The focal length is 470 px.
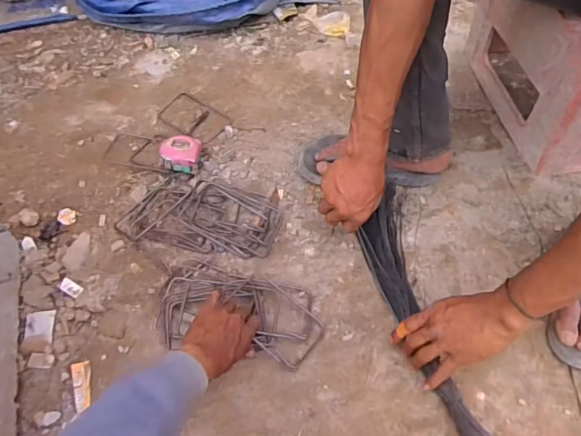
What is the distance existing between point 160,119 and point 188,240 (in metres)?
0.349

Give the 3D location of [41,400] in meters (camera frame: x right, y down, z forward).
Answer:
(-0.377, 0.277, 0.725)

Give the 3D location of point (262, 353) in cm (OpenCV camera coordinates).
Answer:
(-4.3, 20.7, 72.1)

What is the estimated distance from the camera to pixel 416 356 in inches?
26.16

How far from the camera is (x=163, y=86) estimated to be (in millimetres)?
1121

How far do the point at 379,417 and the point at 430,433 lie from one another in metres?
0.071

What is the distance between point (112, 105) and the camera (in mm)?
1088

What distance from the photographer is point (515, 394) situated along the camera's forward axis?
2.239 ft

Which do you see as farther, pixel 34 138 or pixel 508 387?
pixel 34 138

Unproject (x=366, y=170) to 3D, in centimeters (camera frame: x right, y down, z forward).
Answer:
(11.4, -7.1, 69.5)

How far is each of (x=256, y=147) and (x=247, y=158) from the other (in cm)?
4.0

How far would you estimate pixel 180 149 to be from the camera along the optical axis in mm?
931

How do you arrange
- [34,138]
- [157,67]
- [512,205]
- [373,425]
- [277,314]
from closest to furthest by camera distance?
[373,425], [277,314], [512,205], [34,138], [157,67]

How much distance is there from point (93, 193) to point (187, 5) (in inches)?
23.30

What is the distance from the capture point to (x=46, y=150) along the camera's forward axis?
101.7cm

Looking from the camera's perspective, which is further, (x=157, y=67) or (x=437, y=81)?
(x=157, y=67)

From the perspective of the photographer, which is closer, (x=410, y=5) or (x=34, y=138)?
(x=410, y=5)

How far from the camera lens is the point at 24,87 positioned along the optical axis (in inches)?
43.98

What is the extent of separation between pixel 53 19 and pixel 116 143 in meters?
0.549

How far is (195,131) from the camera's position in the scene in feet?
3.418

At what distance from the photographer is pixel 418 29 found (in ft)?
1.969

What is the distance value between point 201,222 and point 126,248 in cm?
14.5

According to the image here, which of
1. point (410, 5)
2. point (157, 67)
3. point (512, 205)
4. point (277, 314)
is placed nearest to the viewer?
point (410, 5)
